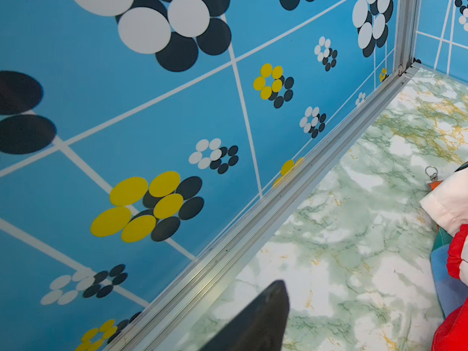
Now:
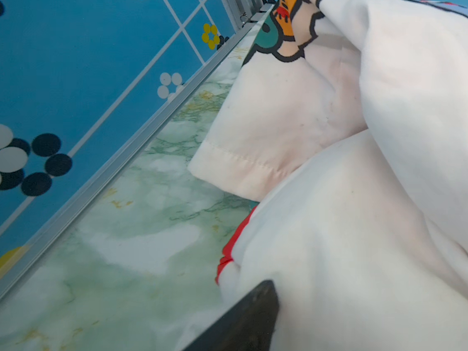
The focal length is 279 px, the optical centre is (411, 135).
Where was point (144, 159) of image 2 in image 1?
[361, 140]
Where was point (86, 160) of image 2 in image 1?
[328, 126]
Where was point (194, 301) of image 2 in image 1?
[381, 206]
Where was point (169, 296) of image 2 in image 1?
[372, 200]
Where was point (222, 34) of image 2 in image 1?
[386, 73]
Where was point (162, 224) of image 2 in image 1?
[368, 172]
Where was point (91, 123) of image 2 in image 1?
[334, 112]
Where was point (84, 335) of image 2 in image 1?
[347, 200]
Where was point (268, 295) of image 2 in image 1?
on the gripper
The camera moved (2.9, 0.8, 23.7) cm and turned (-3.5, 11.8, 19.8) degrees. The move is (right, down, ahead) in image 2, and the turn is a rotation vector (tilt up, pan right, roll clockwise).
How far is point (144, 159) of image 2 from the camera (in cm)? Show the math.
Same point in image 1: (361, 140)
Lens distortion: small
Corrected for the turn = (361, 140) rotated by (3.5, -11.8, -19.8) degrees = (302, 151)
Shift in x = 302 - 144 = 158 px
Pixels from centre = 302 - 411 = -109 px
Depth = (focal length * move right - pixels from centre * move ahead) / shift = (279 * 2.9 - (-109) * 23.7) / 158 = (809.1 - (-2583.3)) / 158 = 3392.4 / 158 = 21.5 cm
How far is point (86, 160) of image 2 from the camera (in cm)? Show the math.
Same point in image 1: (328, 126)
Lens distortion: small
Corrected for the turn = (328, 126) rotated by (3.5, -11.8, -19.8) degrees = (260, 149)
Shift in x = 260 - 86 = 174 px
Pixels from centre = 260 - 411 = -151 px
Depth = (focal length * move right - pixels from centre * move ahead) / shift = (279 * 2.9 - (-151) * 23.7) / 174 = (809.1 - (-3578.7)) / 174 = 4387.8 / 174 = 25.2 cm
